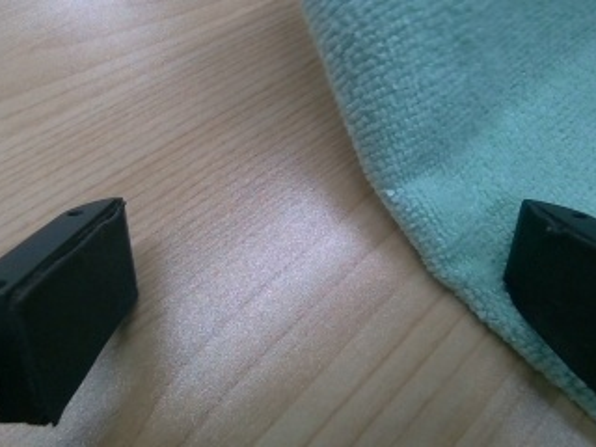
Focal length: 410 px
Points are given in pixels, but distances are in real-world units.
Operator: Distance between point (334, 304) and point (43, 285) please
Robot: 61 millimetres
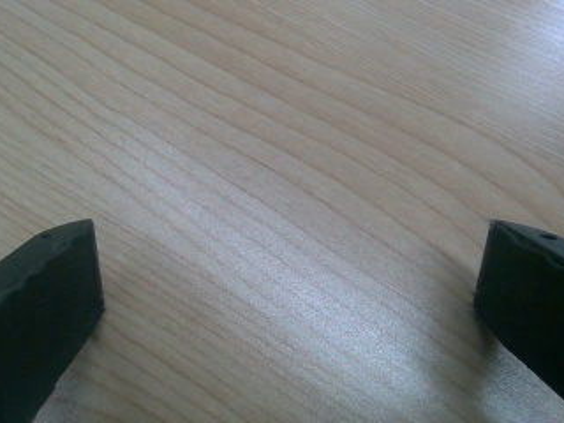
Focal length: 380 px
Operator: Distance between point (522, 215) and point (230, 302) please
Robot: 86 millimetres
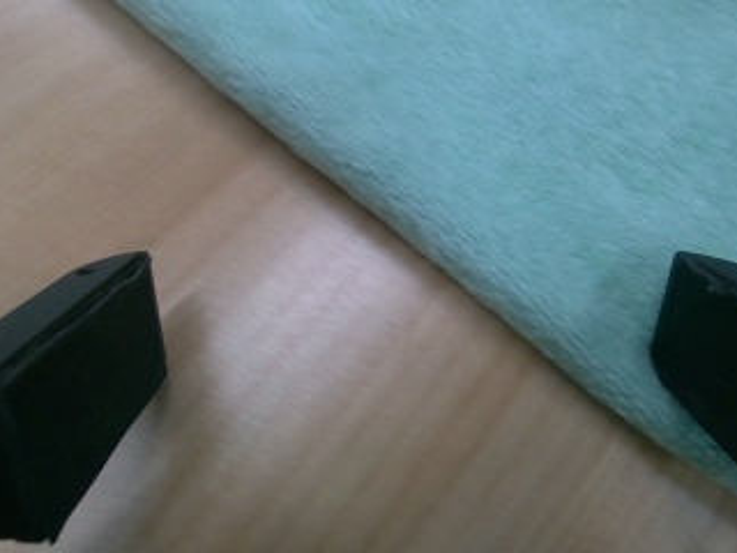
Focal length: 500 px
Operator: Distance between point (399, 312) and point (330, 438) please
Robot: 28 millimetres
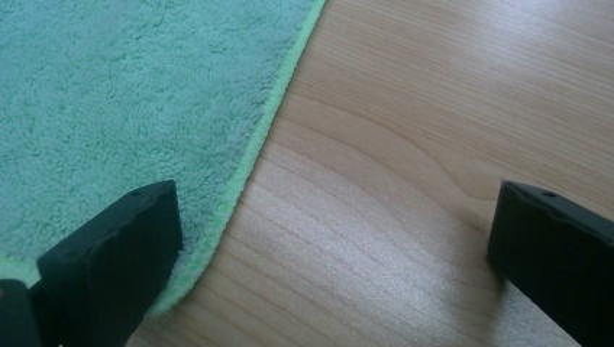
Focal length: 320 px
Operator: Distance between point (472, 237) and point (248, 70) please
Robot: 103 millimetres
